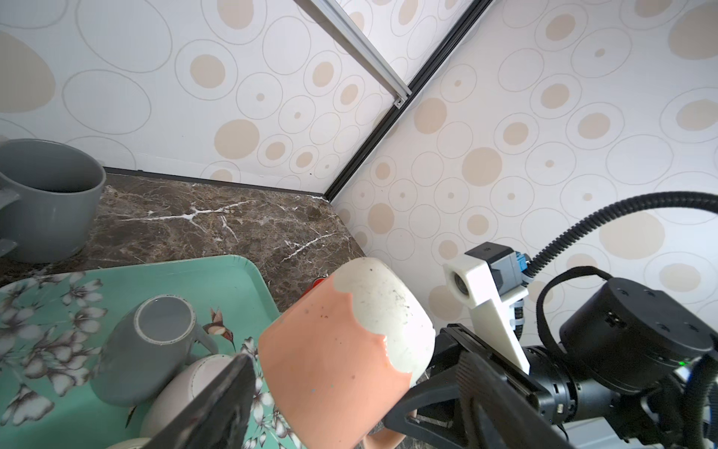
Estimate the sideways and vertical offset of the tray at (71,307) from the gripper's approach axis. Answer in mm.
left: 330 millimetres, down: 124 millimetres
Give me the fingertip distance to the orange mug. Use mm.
47 millimetres
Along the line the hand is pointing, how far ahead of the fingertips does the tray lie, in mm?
156 millimetres
